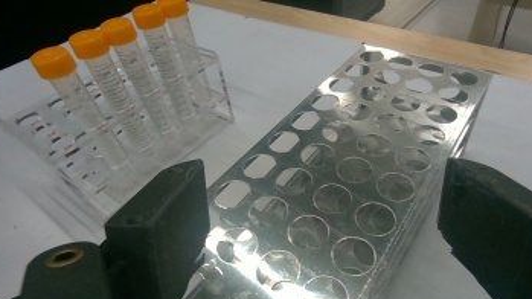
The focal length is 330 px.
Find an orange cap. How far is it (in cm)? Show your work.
Location: (52, 60)
Opposite edges: (37, 70), (68, 55)
Size in the image = sqrt((68 - 37)^2 + (70 - 55)^2) = 34 px
Real size: about 2.0 cm
Distance from the camera = focal length * real size / size in the image = 330 * 2.0 / 34 = 19.4 cm
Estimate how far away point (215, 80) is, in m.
0.410
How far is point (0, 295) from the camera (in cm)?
22.7
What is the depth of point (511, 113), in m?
0.317
